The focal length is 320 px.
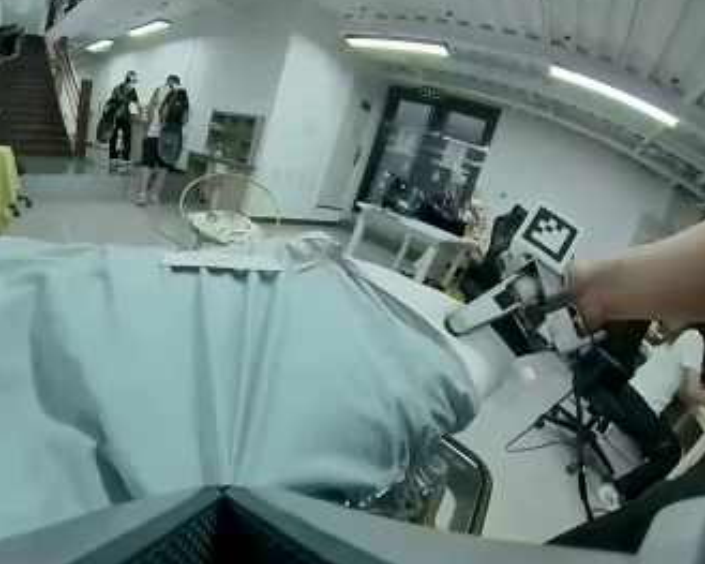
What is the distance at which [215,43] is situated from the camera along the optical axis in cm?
378.1

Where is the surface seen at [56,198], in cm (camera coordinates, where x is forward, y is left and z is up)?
(250.2, 305.5, 106.7)

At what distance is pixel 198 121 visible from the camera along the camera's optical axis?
403.7 cm

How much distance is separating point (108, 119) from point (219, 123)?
1924mm

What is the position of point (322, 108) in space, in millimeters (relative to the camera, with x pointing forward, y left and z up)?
(4361, 285, 2394)

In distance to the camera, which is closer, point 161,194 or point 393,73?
point 161,194

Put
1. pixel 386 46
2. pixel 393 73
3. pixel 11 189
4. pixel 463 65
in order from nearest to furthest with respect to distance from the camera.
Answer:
pixel 11 189
pixel 386 46
pixel 463 65
pixel 393 73

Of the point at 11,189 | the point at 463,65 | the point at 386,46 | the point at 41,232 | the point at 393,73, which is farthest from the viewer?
the point at 393,73

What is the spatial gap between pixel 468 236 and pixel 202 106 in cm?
375.9

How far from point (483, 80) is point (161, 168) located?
4.600 metres

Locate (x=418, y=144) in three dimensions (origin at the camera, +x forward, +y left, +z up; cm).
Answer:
(565.9, -119.8, 229.6)

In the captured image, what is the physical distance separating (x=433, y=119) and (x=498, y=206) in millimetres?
1735

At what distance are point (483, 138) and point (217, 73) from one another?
3.997 m

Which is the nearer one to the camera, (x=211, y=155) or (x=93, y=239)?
(x=93, y=239)

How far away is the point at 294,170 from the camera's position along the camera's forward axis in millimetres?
4418

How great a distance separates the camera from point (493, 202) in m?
5.217

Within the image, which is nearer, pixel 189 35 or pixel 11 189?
pixel 11 189

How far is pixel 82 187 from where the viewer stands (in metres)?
2.764

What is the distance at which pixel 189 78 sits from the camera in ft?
13.216

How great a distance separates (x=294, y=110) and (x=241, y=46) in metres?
1.122

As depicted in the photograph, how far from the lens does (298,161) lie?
4419mm

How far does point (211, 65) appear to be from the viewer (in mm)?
3863

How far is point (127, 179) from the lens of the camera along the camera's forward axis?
10.752ft
